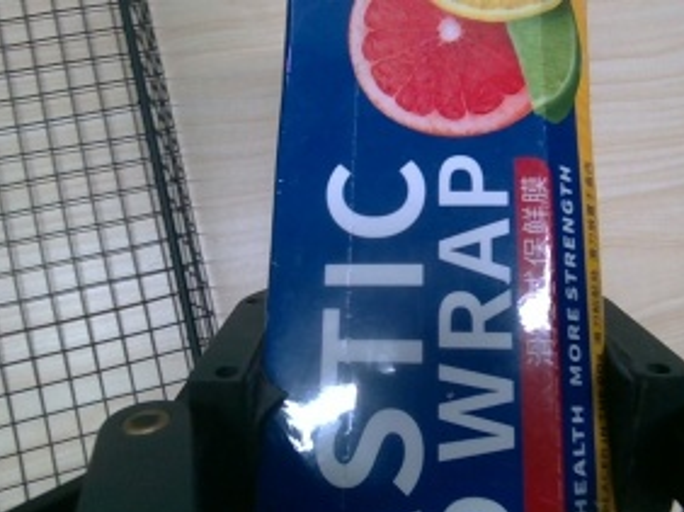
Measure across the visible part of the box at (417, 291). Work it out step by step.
Real size ≈ 4.8 cm
Edge pixels: (268, 291), (597, 291)
Size in the image = 597 − 268 = 329 px
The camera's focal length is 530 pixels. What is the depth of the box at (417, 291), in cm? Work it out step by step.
Depth = focal length × real size ÷ size in the image = 530 × 4.8 ÷ 329 = 7.7 cm
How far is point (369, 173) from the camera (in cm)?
7.9
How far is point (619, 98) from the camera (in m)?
0.286
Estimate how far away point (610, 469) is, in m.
0.076
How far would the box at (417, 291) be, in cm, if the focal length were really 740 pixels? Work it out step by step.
Depth = focal length × real size ÷ size in the image = 740 × 4.8 ÷ 329 = 10.8 cm
